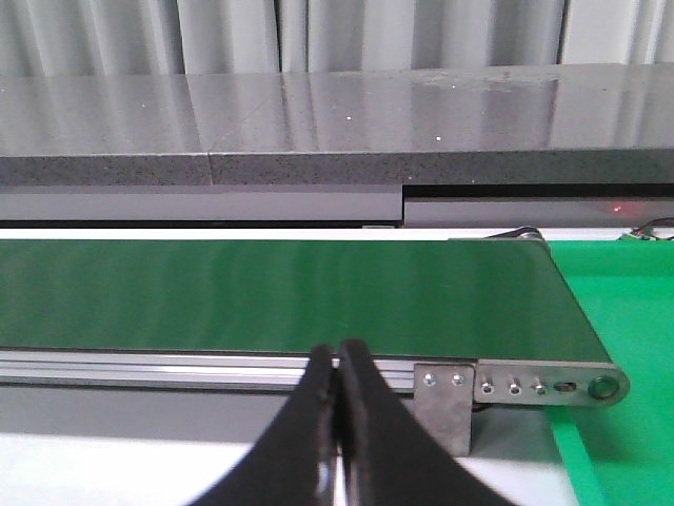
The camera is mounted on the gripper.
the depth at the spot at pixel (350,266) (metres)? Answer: ~0.393 m
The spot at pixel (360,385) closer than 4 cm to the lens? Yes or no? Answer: no
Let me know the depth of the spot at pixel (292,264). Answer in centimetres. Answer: ~40.0 cm
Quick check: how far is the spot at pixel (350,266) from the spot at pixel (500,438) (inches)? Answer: ~6.1 in
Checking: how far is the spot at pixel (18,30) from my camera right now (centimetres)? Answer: ~125.2 cm
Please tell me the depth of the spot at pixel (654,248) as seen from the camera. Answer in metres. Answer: ~0.483 m
